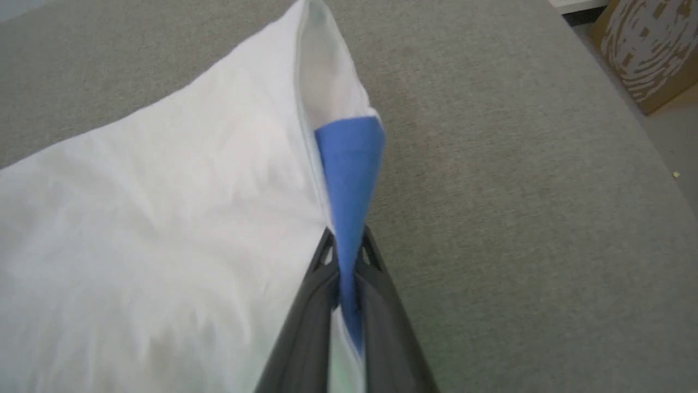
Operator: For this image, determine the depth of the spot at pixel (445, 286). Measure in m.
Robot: around 0.136 m
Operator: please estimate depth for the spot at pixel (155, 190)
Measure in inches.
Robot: around 6.3 in
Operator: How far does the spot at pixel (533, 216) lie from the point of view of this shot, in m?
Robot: around 0.141 m
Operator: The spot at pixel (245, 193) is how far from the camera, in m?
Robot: around 0.157 m
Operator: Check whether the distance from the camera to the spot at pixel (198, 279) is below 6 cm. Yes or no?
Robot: no
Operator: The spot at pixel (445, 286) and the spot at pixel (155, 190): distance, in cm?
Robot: around 17.7 cm
